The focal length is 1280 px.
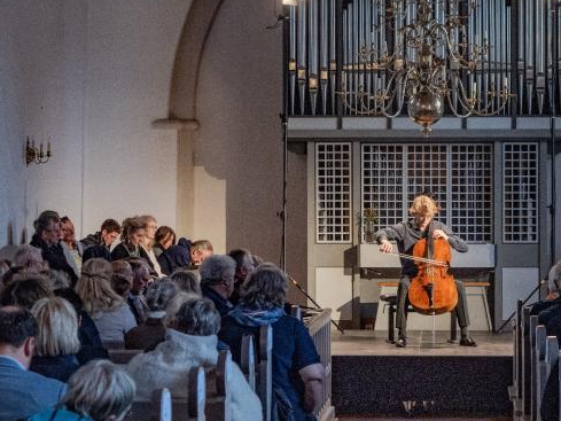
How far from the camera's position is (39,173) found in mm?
12810

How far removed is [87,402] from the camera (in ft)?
11.5

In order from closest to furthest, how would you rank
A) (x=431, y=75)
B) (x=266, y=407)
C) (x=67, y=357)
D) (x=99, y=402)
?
(x=99, y=402)
(x=67, y=357)
(x=266, y=407)
(x=431, y=75)

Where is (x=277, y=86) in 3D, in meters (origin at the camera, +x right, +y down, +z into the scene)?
(-0.04, -1.40, 14.45)

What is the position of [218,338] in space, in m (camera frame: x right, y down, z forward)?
(-0.29, 0.61, 6.16)

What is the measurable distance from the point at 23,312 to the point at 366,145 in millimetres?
8948

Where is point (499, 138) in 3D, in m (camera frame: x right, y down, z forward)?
(2.19, -0.72, 12.68)

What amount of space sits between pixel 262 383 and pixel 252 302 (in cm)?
41

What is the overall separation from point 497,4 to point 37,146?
4816 millimetres

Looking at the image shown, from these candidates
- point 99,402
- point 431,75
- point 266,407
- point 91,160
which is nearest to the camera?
point 99,402

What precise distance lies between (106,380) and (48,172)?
9766 mm

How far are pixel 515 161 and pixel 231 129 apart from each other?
337 cm

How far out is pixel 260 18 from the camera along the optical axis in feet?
47.2

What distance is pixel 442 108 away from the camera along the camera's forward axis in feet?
37.2

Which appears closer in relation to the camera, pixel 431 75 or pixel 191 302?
pixel 191 302

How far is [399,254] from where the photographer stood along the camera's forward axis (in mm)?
10756

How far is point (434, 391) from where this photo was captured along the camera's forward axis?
32.7ft

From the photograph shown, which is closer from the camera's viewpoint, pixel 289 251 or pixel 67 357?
pixel 67 357

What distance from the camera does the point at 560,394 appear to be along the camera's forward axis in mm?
4872

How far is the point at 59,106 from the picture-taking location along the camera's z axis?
1348cm

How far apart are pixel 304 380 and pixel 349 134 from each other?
22.1ft

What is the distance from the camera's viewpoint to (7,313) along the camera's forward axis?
4.25 metres

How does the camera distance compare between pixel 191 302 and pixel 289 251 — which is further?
pixel 289 251
